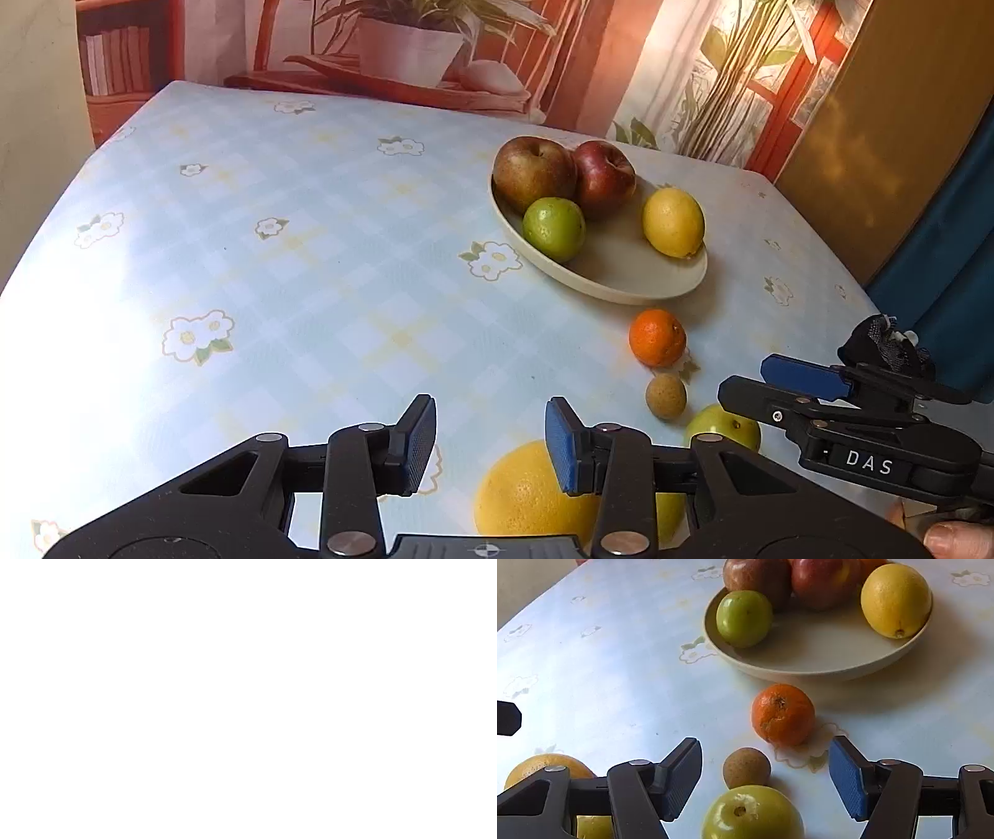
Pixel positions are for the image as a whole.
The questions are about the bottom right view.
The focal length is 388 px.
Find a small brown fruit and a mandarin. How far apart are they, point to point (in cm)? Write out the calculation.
Small brown fruit: at (747, 767), depth ≈ 20.4 cm
Mandarin: at (783, 714), depth ≈ 22.1 cm
Gap in the image plane ≈ 3.4 cm
Depth gap = 22.1 - 20.4 = 1.7 cm
Total distance = √(gap in the image plane² + depth gap²) = √(3.4² + 1.7²) = 3.8 cm
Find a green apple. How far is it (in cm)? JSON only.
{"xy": [752, 817], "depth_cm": 15.6}
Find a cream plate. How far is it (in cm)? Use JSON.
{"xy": [814, 659], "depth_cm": 29.3}
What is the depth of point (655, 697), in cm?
29.8
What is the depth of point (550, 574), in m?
0.982
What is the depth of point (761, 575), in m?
0.325
